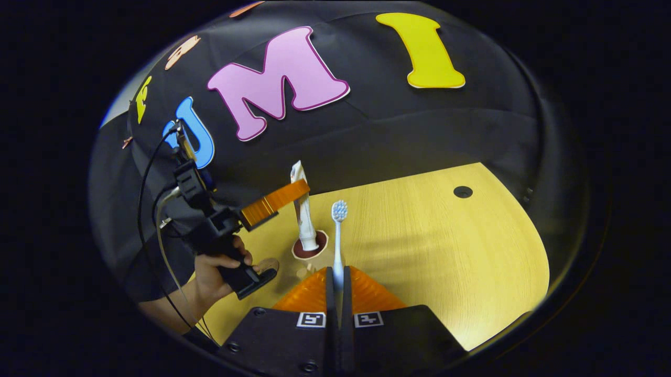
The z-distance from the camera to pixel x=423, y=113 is 36.0 cm.
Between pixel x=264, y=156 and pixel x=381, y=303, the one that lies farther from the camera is pixel x=264, y=156.
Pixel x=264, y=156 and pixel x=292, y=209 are 26.4 cm apart.
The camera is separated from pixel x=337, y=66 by 29.6 cm.
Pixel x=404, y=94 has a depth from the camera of 33.3 cm.
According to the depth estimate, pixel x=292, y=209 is 65.8 cm from the camera.
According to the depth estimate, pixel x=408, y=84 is 30.9 cm from the camera.
